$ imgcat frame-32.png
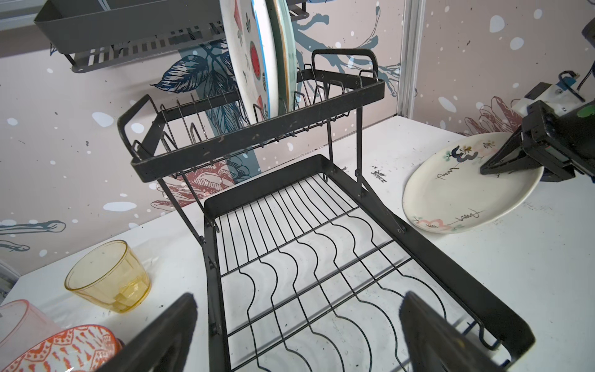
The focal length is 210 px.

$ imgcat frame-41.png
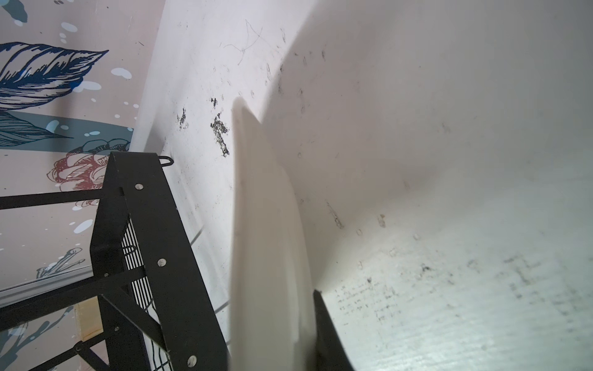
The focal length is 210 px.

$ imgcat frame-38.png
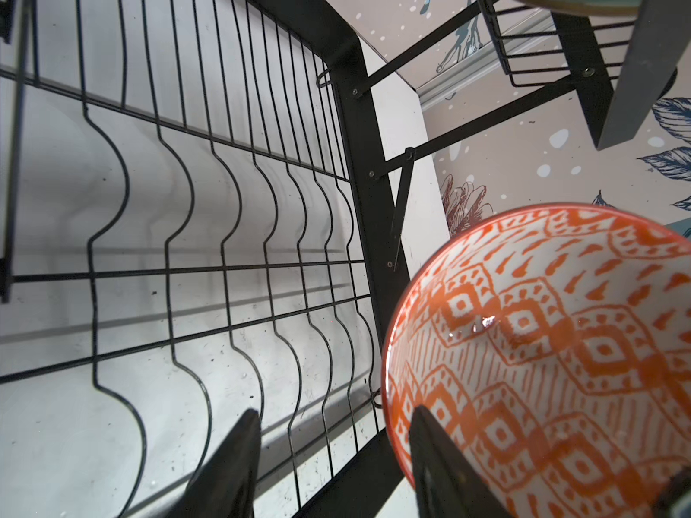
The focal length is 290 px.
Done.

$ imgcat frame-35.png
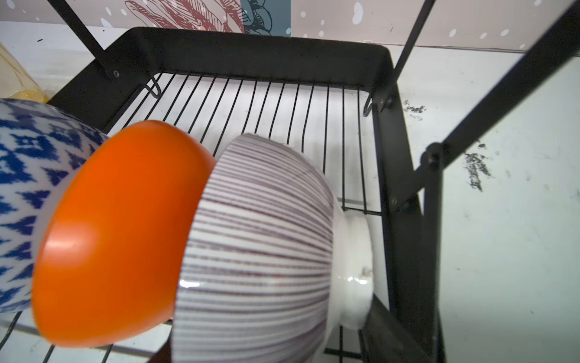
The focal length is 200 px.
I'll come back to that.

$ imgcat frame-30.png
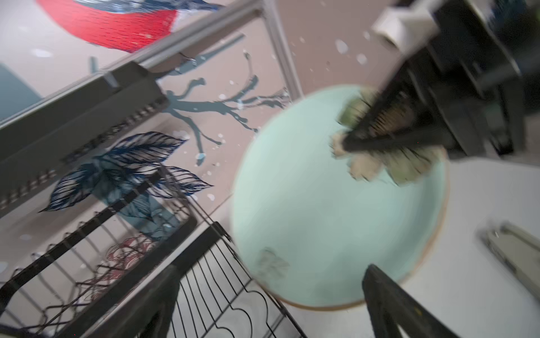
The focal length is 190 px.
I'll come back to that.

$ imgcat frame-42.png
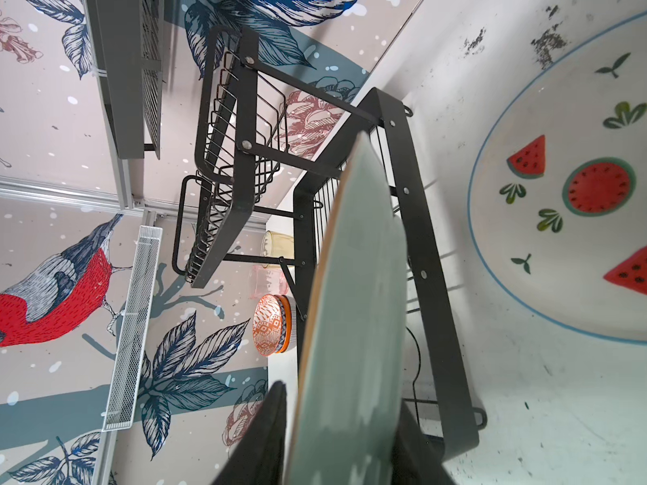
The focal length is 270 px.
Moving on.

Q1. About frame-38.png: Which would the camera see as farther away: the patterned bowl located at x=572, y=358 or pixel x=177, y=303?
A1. pixel x=177, y=303

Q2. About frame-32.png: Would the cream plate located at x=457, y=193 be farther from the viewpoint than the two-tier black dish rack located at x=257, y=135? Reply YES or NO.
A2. YES.

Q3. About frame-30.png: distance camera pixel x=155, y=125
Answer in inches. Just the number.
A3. 19.9

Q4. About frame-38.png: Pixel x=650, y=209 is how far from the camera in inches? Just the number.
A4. 20.3

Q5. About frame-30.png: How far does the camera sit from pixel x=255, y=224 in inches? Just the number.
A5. 8.0

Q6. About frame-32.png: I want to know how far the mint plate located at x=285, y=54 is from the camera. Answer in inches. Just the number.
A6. 7.1

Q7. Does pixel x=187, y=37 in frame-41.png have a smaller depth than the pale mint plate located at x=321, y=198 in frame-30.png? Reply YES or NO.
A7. NO.

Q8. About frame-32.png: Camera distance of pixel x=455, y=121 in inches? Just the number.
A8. 25.2

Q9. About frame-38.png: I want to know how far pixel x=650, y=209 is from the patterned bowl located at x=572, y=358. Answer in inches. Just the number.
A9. 22.8

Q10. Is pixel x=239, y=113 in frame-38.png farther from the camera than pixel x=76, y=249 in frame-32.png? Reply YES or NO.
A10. NO.

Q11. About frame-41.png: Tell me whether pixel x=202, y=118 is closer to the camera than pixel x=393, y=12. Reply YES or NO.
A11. NO.

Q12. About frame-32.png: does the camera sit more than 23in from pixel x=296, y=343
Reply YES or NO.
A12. NO.

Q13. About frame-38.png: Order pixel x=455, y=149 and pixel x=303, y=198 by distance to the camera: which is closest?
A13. pixel x=303, y=198

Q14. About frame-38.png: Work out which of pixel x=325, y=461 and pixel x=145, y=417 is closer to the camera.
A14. pixel x=145, y=417

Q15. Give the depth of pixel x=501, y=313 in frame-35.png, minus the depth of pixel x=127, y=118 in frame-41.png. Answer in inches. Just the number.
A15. -11.0

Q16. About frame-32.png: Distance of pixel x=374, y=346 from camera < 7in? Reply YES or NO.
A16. NO.

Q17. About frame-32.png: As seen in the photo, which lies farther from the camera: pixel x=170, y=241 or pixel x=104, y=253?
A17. pixel x=170, y=241

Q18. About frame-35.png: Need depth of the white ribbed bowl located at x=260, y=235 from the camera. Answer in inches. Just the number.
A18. 2.3

